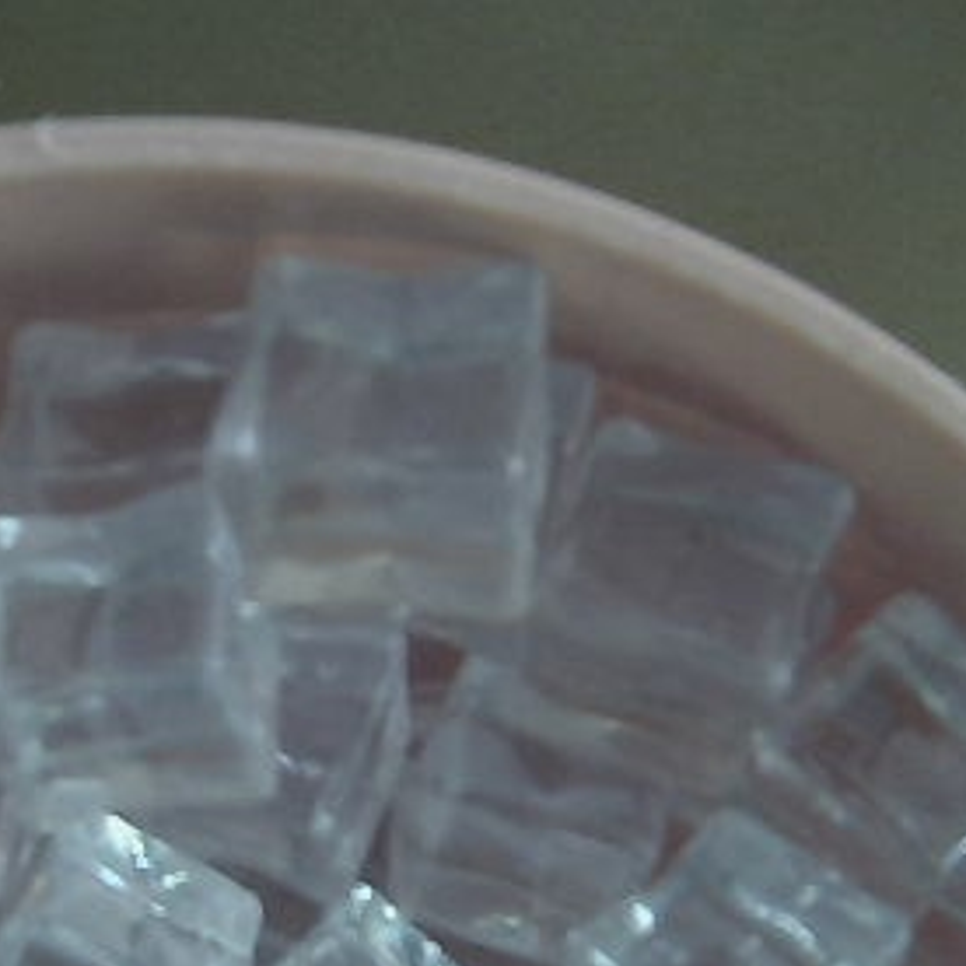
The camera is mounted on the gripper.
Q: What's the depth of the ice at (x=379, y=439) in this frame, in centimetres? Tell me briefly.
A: The estimated depth of the ice at (x=379, y=439) from the camera is 12.9 centimetres.
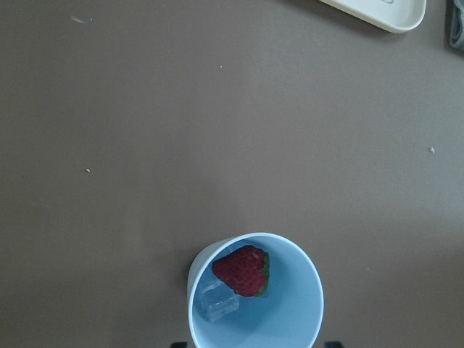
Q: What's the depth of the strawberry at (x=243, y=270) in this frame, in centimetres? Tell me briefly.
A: The estimated depth of the strawberry at (x=243, y=270) from the camera is 23.3 centimetres.
